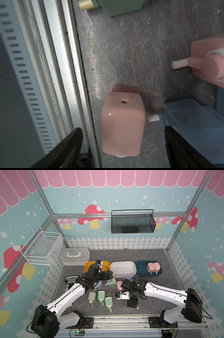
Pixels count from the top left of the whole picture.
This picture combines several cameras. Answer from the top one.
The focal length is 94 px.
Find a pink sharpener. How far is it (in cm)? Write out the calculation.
Location: (123, 124)
Edge pixels: (101, 117), (144, 125)
Apparent size = √((144 − 101)² + (125 − 117)²) = 44 px
Physical size ≈ 5.1 cm
Depth = focal length × physical size / apparent size = 94 × 5.1 / 44 = 10.9 cm
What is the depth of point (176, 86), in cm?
17.5
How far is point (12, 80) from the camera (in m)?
0.18
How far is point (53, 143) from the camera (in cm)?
22.6
